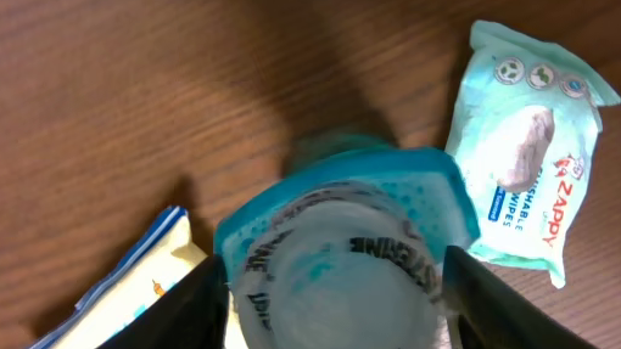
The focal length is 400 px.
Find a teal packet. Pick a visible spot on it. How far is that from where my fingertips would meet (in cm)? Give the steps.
Where the fingertips would meet: at (325, 287), depth: about 9.5 cm
Teal packet: at (533, 91), depth: about 19.2 cm
Forward = object depth - fingertip depth = 19.2 - 9.5 = 9.7 cm
Right of the fingertips: about 10.2 cm
Down from the fingertips: about -6.0 cm
Total distance = sqrt(forward^2 + right^2 + down^2) = sqrt(9.7^2 + 10.2^2 + (-6.0)^2) = 15.3 cm
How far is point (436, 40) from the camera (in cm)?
23.0
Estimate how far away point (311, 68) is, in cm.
23.4
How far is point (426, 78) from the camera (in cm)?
22.9
